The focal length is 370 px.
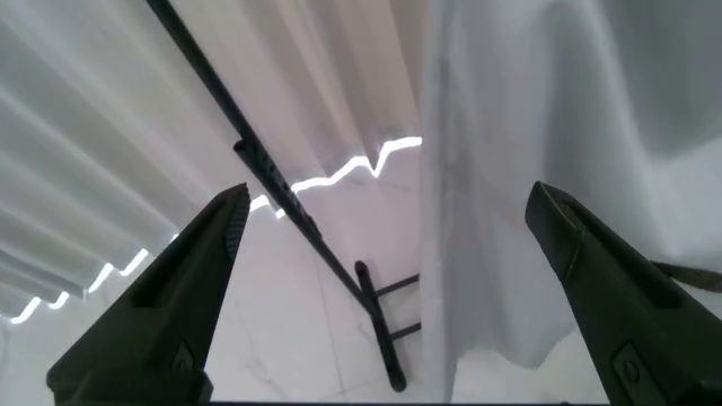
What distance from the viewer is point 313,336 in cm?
111.2

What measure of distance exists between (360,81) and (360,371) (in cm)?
92.0

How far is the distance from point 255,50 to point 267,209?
2.086ft

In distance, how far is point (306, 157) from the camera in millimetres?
1437

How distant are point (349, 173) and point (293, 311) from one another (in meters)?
0.595

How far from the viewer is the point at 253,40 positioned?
3.503 feet

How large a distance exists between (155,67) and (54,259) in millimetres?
901

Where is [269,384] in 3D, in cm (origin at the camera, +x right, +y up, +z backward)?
(-26.2, -52.8, -106.3)

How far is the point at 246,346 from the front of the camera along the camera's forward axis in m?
1.153

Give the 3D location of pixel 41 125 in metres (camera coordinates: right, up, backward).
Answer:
(-0.929, 0.226, -1.059)

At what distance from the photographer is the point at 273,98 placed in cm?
122.1

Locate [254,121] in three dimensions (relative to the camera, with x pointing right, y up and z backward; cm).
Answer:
(-35.9, 28.1, -126.0)

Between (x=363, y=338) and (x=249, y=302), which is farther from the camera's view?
(x=249, y=302)

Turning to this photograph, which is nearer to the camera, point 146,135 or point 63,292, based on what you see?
point 146,135

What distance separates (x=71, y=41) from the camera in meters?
0.942

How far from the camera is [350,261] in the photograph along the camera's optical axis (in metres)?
1.239

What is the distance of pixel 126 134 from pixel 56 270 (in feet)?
2.238

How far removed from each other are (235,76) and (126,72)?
0.296m

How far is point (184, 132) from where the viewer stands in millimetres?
1225

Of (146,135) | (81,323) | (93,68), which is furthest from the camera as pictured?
(81,323)

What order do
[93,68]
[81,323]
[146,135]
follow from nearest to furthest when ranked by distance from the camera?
[93,68]
[146,135]
[81,323]

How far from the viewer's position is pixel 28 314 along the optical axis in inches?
59.32

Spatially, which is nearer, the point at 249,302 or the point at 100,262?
the point at 249,302
